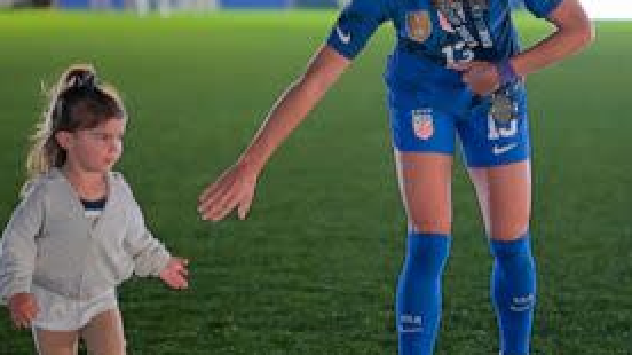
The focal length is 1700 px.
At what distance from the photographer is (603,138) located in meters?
14.1

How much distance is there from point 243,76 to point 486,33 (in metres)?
15.6

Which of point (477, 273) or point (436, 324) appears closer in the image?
point (436, 324)

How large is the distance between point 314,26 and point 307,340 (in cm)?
2662

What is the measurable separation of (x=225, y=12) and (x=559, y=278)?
3453 centimetres

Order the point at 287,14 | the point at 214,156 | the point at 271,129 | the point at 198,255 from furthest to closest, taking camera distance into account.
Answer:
the point at 287,14 → the point at 214,156 → the point at 198,255 → the point at 271,129

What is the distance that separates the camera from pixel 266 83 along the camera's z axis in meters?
19.6

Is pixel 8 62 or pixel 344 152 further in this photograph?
pixel 8 62

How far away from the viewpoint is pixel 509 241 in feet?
18.2

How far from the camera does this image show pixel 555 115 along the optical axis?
16.2 metres

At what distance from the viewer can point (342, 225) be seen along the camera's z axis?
9.73 meters

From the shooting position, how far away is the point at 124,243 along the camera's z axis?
4.87 metres

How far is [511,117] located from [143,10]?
120ft

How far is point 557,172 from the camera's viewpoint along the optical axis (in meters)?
12.0

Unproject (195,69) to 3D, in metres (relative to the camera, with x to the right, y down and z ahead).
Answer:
(-1.52, -1.37, 21.87)

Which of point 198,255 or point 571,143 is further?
point 571,143

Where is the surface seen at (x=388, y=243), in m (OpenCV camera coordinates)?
(0.39, 0.36, 9.13)

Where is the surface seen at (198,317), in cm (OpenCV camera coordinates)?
(-49, 59, 716)

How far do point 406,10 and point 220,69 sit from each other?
16773 mm

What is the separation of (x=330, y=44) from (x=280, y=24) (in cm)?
2899

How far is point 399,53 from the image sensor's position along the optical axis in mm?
5356

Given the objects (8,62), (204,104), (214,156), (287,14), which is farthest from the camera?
(287,14)

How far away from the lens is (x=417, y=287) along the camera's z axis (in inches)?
212
